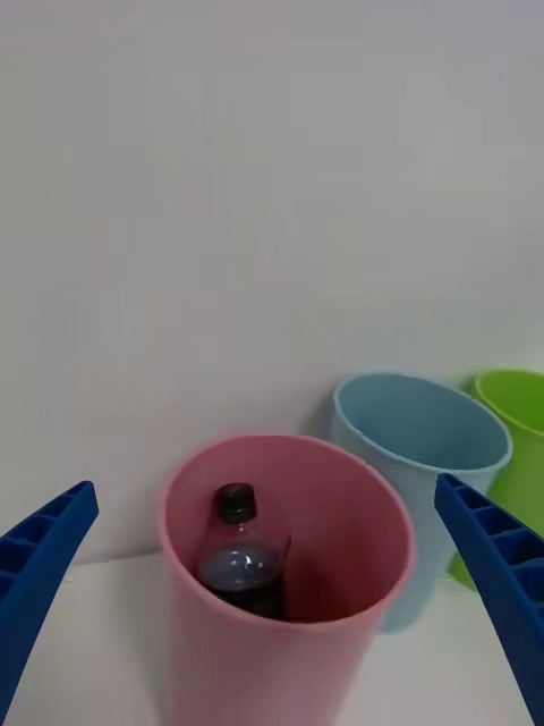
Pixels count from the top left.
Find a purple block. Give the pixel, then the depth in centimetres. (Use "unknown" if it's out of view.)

unknown

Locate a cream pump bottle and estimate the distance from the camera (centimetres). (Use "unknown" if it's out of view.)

unknown

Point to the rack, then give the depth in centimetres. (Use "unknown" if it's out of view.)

unknown

